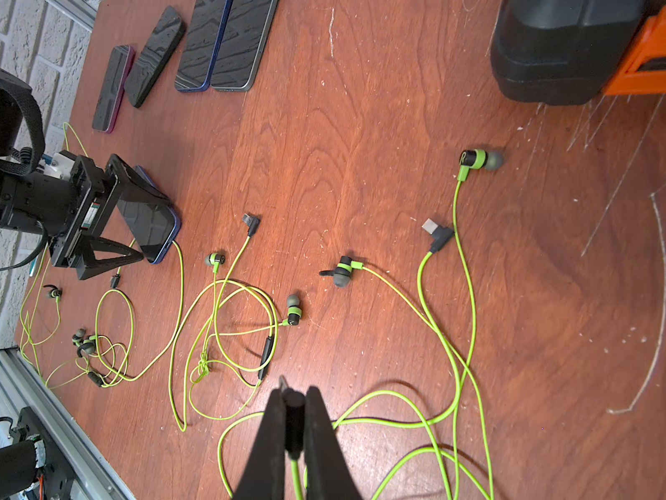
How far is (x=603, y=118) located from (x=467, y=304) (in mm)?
127

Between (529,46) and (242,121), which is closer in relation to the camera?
(529,46)

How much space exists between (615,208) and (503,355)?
0.099 metres

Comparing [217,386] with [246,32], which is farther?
[246,32]

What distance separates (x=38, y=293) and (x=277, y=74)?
1.953ft

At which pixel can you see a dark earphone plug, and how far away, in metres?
[294,416], 0.080 metres

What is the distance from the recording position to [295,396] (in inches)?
3.46

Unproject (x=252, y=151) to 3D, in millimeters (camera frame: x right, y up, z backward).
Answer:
(-90, 101, -298)

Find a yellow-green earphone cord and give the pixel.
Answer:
(180, 277)

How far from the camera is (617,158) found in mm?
183

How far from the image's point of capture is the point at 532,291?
0.189 metres

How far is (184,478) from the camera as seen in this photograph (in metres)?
0.277

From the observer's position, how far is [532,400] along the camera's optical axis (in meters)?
0.183

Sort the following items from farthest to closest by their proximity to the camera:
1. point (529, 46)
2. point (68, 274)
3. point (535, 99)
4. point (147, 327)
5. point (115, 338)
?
point (68, 274)
point (115, 338)
point (147, 327)
point (535, 99)
point (529, 46)

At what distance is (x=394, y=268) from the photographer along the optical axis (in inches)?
8.77

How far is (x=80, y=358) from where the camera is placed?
0.384 metres

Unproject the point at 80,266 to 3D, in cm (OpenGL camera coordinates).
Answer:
(-27.7, -1.7, -27.4)

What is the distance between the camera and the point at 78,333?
0.381 m

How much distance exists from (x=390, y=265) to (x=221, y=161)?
226 mm
